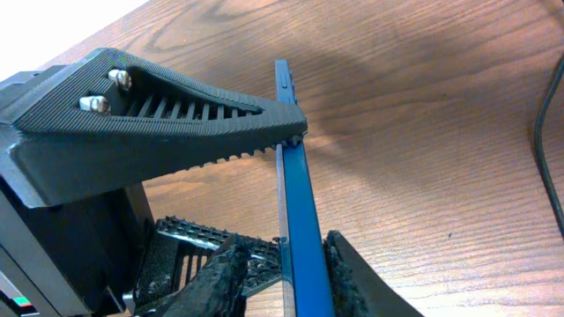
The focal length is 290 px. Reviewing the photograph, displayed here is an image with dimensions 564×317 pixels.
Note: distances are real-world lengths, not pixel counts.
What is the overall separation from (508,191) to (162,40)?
48.8 centimetres

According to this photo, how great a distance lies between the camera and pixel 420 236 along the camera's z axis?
0.827ft

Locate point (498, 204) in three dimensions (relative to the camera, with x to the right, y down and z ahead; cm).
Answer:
(18.3, 4.0, 23.6)

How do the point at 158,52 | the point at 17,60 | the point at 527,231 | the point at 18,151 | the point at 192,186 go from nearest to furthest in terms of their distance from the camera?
the point at 18,151 → the point at 527,231 → the point at 192,186 → the point at 158,52 → the point at 17,60

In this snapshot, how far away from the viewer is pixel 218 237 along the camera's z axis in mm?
169

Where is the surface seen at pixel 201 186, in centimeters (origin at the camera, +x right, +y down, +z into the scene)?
(-9.7, 3.6, 35.8)

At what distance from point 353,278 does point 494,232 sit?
0.231 metres

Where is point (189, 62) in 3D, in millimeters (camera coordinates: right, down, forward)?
(-133, -141, 420)

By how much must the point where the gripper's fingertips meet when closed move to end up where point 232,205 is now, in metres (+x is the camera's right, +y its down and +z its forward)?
(-0.055, 0.021, 0.239)

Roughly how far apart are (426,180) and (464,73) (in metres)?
0.111

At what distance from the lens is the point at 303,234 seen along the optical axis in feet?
0.248

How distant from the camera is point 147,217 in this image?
15.3 cm

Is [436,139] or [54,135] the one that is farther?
[436,139]

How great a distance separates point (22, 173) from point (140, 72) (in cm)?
4.9

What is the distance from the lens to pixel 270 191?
0.320 m

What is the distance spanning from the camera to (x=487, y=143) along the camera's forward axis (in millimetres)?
250

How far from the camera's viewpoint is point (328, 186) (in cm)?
29.6

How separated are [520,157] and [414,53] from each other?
0.450 feet

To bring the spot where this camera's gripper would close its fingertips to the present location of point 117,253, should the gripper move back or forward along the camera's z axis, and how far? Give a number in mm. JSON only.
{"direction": "forward", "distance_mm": 28}

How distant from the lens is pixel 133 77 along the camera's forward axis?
0.325 ft

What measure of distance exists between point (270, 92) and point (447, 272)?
0.261 meters

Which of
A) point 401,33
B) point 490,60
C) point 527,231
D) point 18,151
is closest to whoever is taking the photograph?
point 18,151

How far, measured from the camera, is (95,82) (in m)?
0.088

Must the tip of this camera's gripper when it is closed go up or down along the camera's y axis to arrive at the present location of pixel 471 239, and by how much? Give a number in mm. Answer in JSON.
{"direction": "down", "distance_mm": 34}

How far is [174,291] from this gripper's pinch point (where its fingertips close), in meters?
0.075

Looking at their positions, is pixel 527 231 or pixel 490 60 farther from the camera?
pixel 490 60
